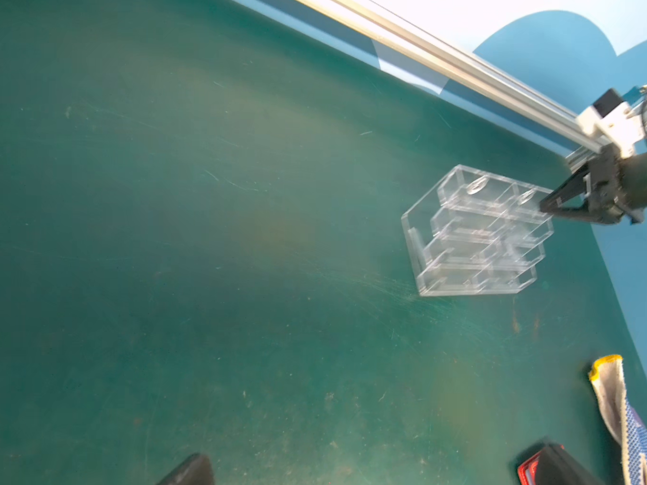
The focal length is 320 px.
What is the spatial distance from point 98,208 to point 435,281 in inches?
13.10

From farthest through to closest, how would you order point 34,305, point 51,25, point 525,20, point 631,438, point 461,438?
point 525,20
point 631,438
point 51,25
point 461,438
point 34,305

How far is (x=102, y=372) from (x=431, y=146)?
458mm

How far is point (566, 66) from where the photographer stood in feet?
1.663

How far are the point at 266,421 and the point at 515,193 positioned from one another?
367 mm

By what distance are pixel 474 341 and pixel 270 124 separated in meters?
0.343

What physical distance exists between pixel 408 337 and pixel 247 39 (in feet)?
1.246

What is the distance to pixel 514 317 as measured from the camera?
413 mm

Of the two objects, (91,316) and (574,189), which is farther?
(574,189)

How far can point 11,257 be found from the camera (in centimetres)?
25.4

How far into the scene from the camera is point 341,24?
451 millimetres

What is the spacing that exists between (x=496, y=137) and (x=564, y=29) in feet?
0.556

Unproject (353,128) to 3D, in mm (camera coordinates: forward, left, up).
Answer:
(431, -42, 138)

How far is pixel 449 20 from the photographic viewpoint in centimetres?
45.8

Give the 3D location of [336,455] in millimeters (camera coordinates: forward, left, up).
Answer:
(268, -12, -174)

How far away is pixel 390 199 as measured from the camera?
40.7cm

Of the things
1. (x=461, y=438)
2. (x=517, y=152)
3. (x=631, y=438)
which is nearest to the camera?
(x=461, y=438)

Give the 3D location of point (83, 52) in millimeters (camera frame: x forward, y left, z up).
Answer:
(336, 208, 157)

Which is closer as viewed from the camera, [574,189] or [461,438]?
[461,438]

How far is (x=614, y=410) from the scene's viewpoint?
38.7cm

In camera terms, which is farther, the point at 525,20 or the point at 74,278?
the point at 525,20

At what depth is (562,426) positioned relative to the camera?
36.8cm

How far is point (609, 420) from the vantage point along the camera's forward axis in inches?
15.13
